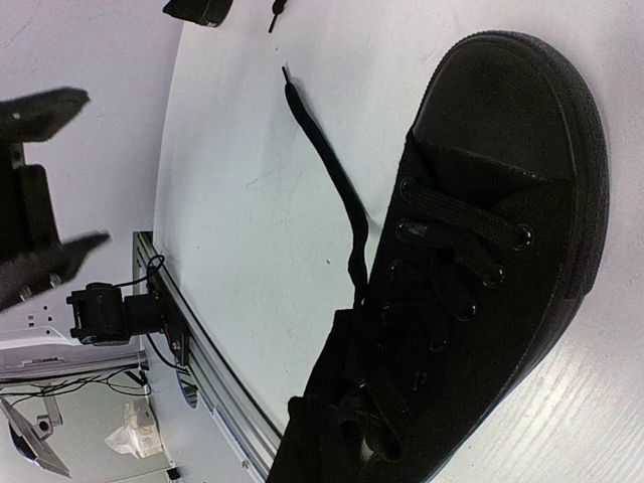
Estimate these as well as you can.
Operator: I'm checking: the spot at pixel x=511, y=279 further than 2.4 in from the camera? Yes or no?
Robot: yes
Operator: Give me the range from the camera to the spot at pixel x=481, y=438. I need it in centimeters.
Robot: approximately 14.5 cm
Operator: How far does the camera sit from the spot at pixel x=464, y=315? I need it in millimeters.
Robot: approximately 114 mm
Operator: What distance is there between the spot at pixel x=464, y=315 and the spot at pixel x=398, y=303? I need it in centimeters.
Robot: approximately 2.5 cm
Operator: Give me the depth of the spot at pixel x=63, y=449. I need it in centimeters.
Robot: approximately 108.6 cm
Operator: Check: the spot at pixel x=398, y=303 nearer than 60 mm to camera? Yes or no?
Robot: no
